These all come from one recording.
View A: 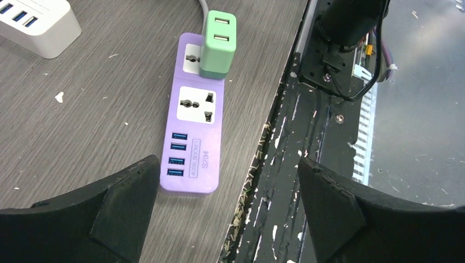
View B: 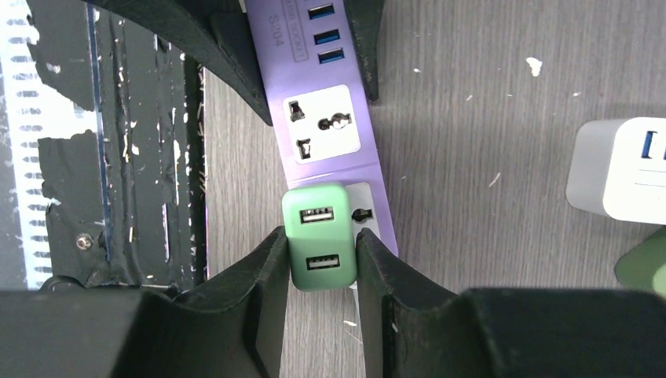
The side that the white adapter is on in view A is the left.
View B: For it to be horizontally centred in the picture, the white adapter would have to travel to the left.
